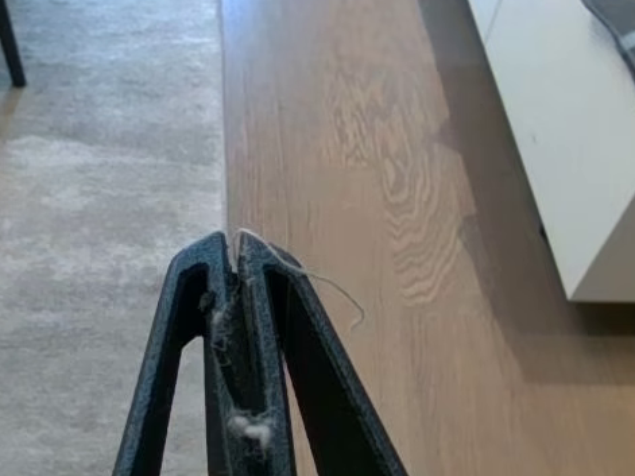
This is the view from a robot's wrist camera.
Quick one: depth of the spot at (x=407, y=135)?
a) 0.87 metres
b) 1.68 metres
c) 6.19 metres
d) 3.22 metres
Answer: b)
How far into the scene is the spot at (x=518, y=316), counting from the camera?
a) 0.94 metres
b) 1.43 metres
Answer: b)
From this vantage point, how far off is the spot at (x=471, y=211)?
a) 2.69 metres
b) 1.57 metres
Answer: b)
Figure out whether the spot at (x=120, y=360) or the spot at (x=200, y=169) is nearer the camera.
a) the spot at (x=200, y=169)
b) the spot at (x=120, y=360)
Answer: b)
